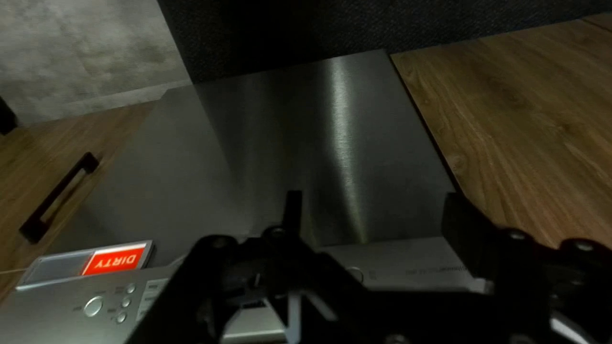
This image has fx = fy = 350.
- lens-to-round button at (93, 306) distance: 0.394 m.
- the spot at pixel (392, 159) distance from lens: 0.518 m.
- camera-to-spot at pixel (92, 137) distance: 0.810 m.
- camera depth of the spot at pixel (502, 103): 0.609 m.
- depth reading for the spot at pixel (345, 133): 0.597 m.
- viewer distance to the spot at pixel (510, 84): 0.655 m.
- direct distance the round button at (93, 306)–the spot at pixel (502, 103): 0.673 m.
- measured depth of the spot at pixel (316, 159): 0.552 m.
